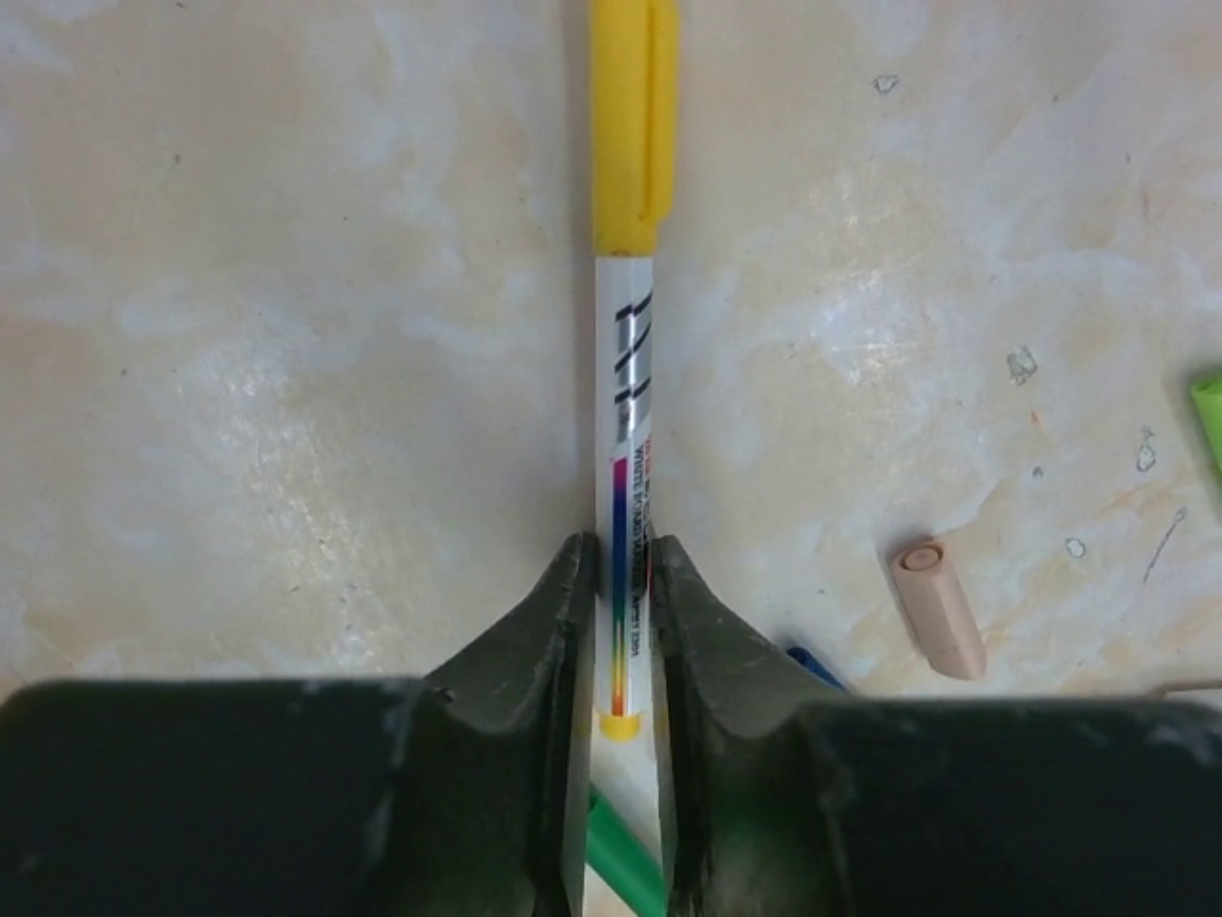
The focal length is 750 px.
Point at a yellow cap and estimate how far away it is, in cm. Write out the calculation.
Pixel: (634, 33)
Endpoints: (592, 127), (674, 127)
Apparent size = 674 - 592 = 82 px
Physical size ~ 1.3 cm
Depth = focal length * physical size / apparent size = 750 * 1.3 / 82 = 11.9 cm
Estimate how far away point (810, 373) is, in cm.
14.5
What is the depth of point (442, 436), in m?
0.141
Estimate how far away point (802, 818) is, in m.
0.038
